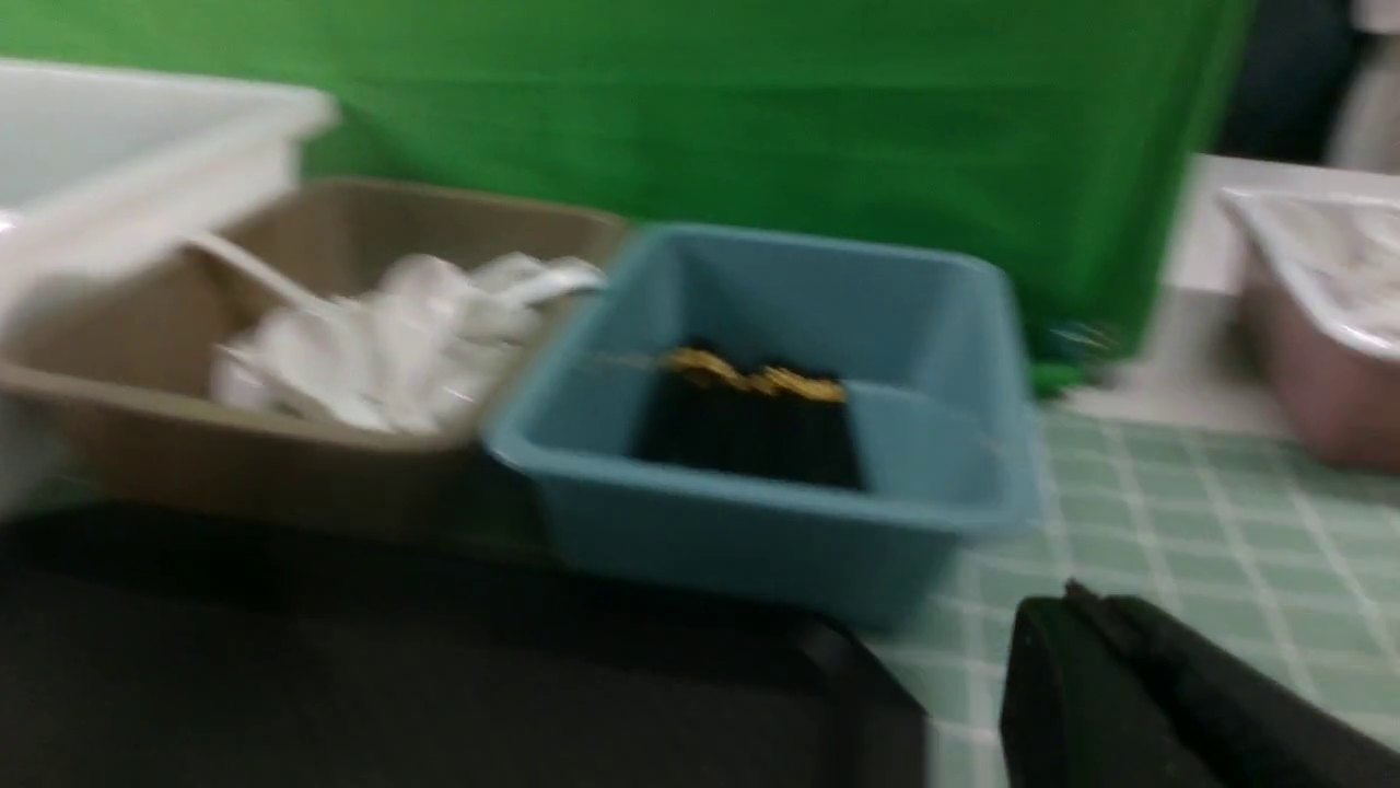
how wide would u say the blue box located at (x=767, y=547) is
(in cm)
~23 cm

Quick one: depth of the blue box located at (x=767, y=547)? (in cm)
~41 cm

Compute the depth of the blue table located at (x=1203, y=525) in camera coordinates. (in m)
~0.53 m

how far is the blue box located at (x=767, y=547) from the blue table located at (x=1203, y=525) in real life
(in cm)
~27 cm

